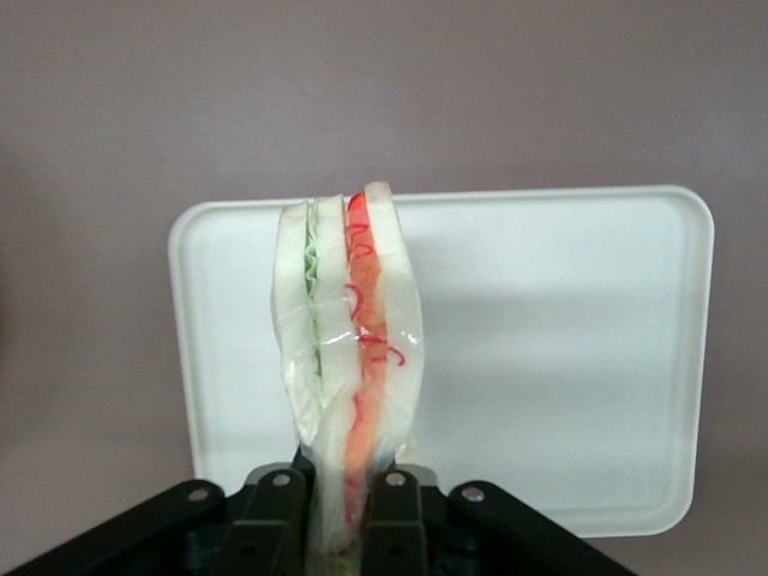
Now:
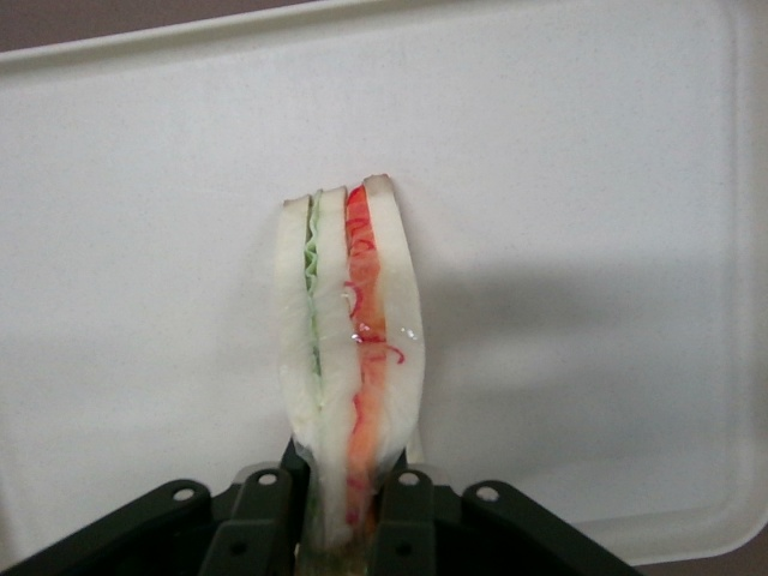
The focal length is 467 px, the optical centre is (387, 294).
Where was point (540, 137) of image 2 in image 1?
[576, 277]
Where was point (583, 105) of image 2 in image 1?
[603, 261]
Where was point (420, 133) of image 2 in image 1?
[507, 267]
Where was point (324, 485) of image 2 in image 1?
moved
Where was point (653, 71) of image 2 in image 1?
[644, 247]
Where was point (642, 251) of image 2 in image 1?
[628, 348]
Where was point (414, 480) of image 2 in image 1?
on the gripper
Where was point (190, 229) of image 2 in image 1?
hidden
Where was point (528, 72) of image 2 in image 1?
[574, 240]
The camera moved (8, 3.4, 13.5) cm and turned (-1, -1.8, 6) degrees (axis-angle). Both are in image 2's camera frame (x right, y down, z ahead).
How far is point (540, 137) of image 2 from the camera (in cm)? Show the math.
Match in image 1: (576, 277)
Lens distortion: small
Corrected for the turn = (576, 277) rotated by (1, 1.8, -6) degrees = (590, 248)
Shift in y = 248 − 137 = 111 px
Pixels from centre = 248 − 294 = -46 px
Depth = (focal length × move down − pixels from centre × move ahead) ÷ shift = (467 × 3.4 − (-46) × 13.5) ÷ 111 = (1587.8 − (-621)) ÷ 111 = 2208.8 ÷ 111 = 19.9 cm
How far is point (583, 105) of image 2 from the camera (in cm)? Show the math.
Match in image 1: (603, 261)
Lens distortion: small
Corrected for the turn = (603, 261) rotated by (1, 1.8, -6) degrees = (616, 229)
Shift in y = 229 − 105 = 124 px
Pixels from centre = 229 − 294 = -65 px
Depth = (focal length × move down − pixels from centre × move ahead) ÷ shift = (467 × 3.4 − (-65) × 13.5) ÷ 124 = (1587.8 − (-877.5)) ÷ 124 = 2465.3 ÷ 124 = 19.9 cm
